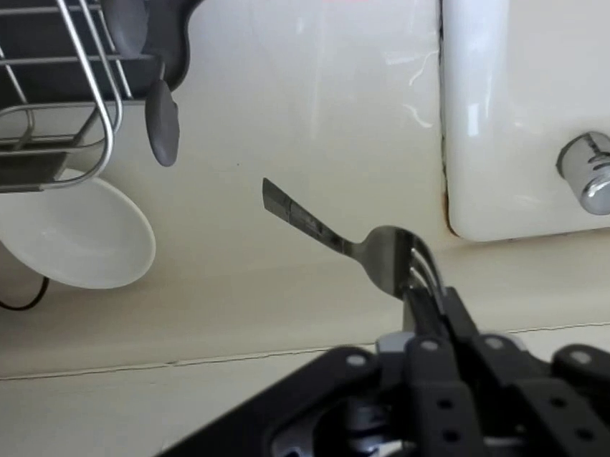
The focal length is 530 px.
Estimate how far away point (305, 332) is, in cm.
48.8
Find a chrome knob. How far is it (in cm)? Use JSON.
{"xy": [596, 171], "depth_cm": 38.6}
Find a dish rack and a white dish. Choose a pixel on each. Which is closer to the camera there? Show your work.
Dish rack: pixel (18, 107), depth ≈ 36.4 cm
White dish: pixel (75, 233), depth ≈ 48.6 cm
Depths: 36.4 < 48.6
Closer: dish rack
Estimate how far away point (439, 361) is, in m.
0.119
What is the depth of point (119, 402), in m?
0.475
